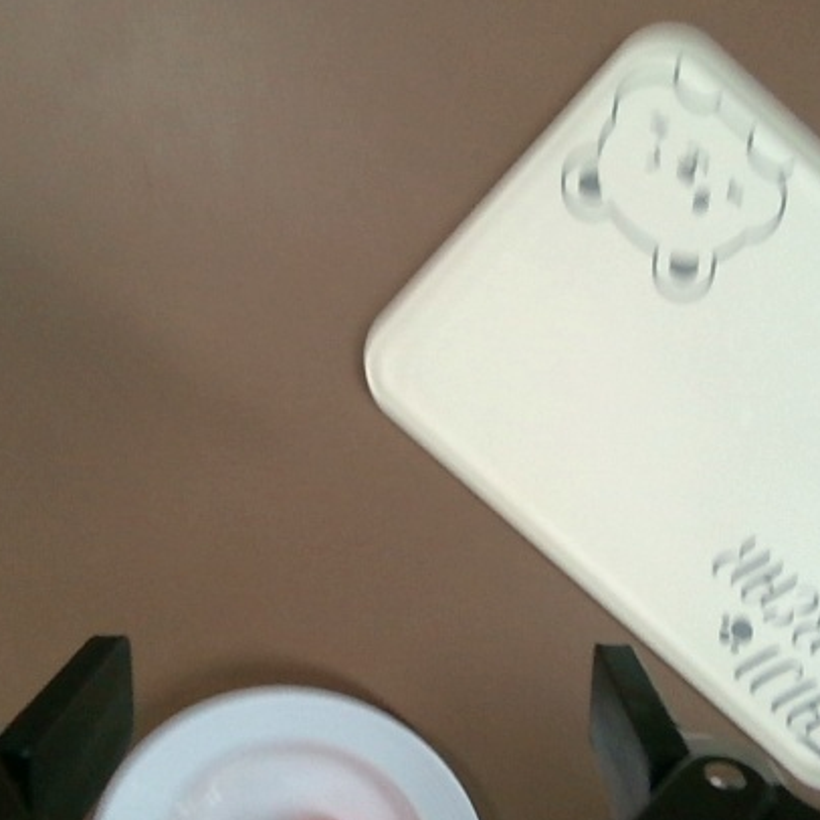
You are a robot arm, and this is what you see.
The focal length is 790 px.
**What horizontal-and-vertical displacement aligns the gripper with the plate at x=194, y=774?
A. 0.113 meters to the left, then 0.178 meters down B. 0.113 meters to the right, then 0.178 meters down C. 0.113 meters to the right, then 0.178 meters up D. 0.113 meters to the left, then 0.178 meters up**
A.

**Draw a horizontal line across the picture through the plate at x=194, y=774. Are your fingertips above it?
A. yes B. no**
A.

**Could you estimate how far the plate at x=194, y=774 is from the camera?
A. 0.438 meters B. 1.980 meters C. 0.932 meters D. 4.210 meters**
A.

